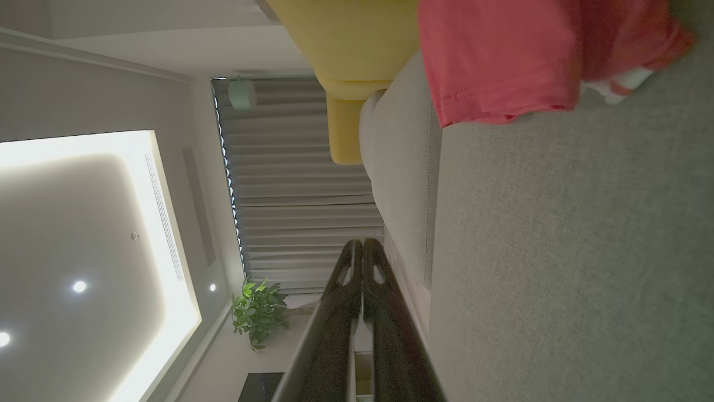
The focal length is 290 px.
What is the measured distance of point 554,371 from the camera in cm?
15.0

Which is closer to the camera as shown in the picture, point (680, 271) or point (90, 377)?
point (680, 271)

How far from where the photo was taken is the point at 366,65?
3.435 ft

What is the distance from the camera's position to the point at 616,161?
4.78 inches

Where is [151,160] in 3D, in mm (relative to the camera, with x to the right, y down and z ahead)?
(-2031, -405, 2868)

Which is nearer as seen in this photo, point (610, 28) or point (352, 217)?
point (610, 28)

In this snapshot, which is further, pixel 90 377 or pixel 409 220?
pixel 90 377

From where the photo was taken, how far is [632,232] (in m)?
0.113

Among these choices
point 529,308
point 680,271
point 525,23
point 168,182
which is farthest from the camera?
point 168,182

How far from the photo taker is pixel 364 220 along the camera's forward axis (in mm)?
4007

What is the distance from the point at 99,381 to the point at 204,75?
3.164m

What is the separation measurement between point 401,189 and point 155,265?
10.615 feet

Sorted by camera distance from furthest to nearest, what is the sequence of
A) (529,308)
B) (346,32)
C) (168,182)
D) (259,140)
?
(259,140), (168,182), (346,32), (529,308)

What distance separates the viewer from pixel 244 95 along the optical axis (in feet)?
10.082

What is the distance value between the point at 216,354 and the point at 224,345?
15.2cm

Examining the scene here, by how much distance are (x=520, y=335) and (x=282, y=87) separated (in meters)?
3.800

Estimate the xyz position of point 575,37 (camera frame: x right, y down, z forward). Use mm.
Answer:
(80, -60, 106)

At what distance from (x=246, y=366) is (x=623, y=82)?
365.3 centimetres

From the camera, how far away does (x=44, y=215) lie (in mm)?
1888

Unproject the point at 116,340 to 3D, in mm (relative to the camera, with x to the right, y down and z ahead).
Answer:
(-2110, 1212, 2367)

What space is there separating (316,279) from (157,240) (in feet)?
6.828

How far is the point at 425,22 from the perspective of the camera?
20.3 centimetres

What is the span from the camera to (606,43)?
106 millimetres
